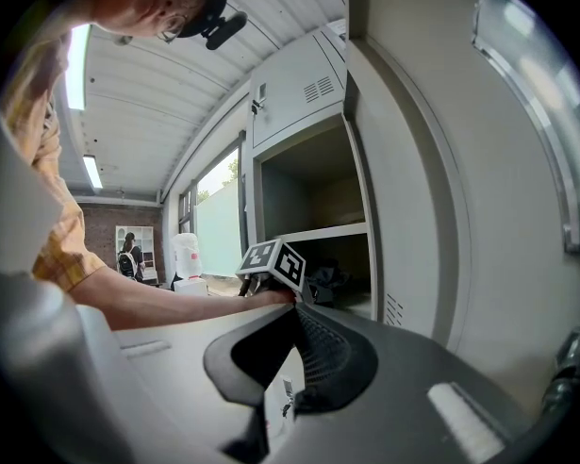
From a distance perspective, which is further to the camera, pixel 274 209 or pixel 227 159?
pixel 227 159

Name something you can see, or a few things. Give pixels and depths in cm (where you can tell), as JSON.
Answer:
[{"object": "white dispenser", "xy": [187, 263], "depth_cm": 121.3}, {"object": "umbrella", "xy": [326, 278]}, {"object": "distant person", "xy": [136, 259]}]

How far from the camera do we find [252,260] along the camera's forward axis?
21.3 centimetres

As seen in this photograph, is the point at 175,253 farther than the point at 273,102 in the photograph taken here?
Yes

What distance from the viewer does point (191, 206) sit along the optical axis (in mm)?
2475

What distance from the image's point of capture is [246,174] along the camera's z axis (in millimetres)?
355

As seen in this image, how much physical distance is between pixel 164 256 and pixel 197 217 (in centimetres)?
188.7

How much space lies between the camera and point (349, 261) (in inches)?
22.89

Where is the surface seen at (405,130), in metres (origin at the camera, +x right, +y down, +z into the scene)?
(0.079, -0.071, 0.069)

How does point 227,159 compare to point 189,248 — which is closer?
point 189,248

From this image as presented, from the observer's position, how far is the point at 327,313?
8.3cm

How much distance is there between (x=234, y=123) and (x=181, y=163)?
1.424 metres

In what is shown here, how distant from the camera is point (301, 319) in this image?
9.0cm

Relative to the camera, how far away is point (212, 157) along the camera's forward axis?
1983 mm

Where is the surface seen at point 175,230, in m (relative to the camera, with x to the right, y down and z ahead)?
(-2.713, -0.039, 2.886)

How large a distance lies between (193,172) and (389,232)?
3.051m

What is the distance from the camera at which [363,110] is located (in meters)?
0.147

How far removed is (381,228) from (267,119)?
37.5cm
